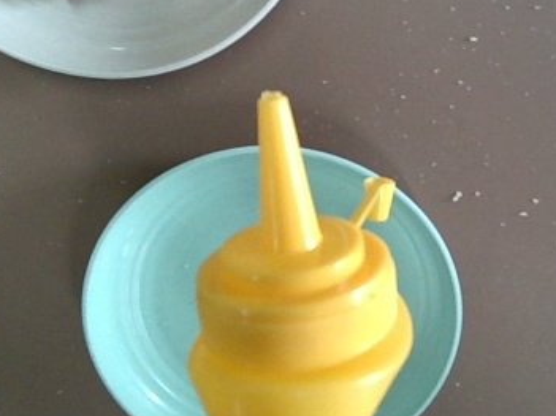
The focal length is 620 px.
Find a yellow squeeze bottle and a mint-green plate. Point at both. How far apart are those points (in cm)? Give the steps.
Yellow squeeze bottle: at (306, 336), depth ≈ 10.2 cm
Mint-green plate: at (141, 320), depth ≈ 33.7 cm
Offset in the image plane ≈ 12.1 cm
Depth offset = 33.7 − 10.2 = 23.5 cm
Distance = √(offset in the image plane² + depth offset²) = √(12.1² + 23.5²) = 26.4 cm
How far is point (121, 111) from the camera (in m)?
0.304
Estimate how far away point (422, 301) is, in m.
0.339
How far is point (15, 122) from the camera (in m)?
0.304
